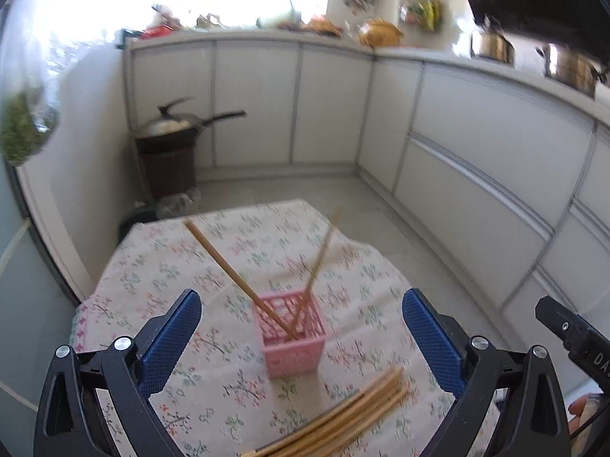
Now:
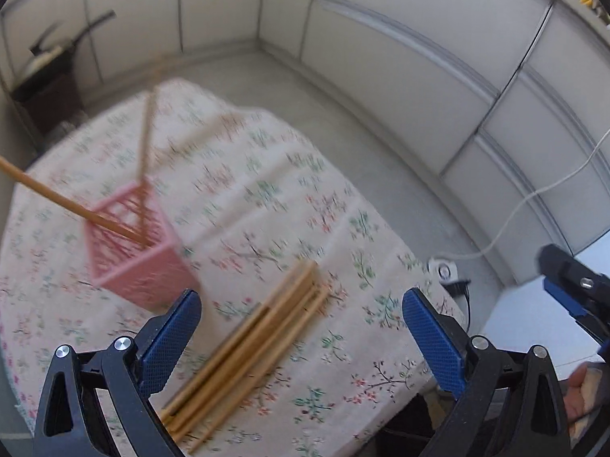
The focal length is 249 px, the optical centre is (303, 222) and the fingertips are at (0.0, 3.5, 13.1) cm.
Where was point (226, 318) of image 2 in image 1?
[331, 397]
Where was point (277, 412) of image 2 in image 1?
out of view
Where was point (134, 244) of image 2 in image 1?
[283, 330]
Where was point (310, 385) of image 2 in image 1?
[381, 451]
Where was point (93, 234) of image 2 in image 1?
[259, 315]
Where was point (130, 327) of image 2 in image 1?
[247, 386]
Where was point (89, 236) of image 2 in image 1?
[257, 315]
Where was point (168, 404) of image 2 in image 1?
[262, 448]
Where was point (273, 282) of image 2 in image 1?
[370, 378]
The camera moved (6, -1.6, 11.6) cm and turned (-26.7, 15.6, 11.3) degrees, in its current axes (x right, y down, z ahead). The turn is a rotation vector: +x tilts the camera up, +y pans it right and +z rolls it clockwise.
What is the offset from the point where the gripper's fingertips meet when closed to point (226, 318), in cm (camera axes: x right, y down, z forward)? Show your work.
Same point in image 1: (331, 397)
Lens distortion: too large to triangulate
Depth ≈ 23.0 cm
Right of the camera ≈ -7.8 cm
Down from the camera ≈ 9.7 cm
From the fingertips = (right, down, depth) - fingertips = (-7.8, 9.7, 23.0) - (0.0, 3.5, 13.1) = (-7.8, 6.2, 9.9) cm
Between the fingers? no
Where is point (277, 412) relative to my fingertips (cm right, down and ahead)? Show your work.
Same point in image 1: out of view, so can't triangulate
Depth ≈ 18.9 cm
Right of the camera ≈ -2.5 cm
Down from the camera ≈ 18.4 cm
From the fingertips = (right, down, depth) - fingertips = (-2.5, 18.4, 18.9) - (0.0, 3.5, 13.1) = (-2.5, 14.9, 5.8) cm
Between the fingers? no
